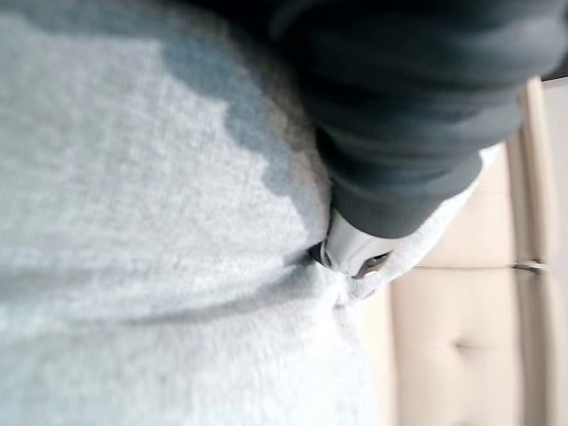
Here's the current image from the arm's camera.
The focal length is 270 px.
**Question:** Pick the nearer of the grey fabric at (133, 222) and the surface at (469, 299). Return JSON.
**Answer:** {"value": "grey fabric at (133, 222)"}

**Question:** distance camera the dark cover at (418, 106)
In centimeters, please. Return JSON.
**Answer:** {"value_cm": 5.1}

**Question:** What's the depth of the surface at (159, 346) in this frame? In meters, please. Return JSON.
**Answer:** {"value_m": 0.074}

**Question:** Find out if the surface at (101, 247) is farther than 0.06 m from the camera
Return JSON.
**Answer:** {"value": true}

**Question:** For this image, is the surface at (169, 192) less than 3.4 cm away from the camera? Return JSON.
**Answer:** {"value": false}

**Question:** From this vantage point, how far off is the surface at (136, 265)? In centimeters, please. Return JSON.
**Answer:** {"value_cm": 7.8}

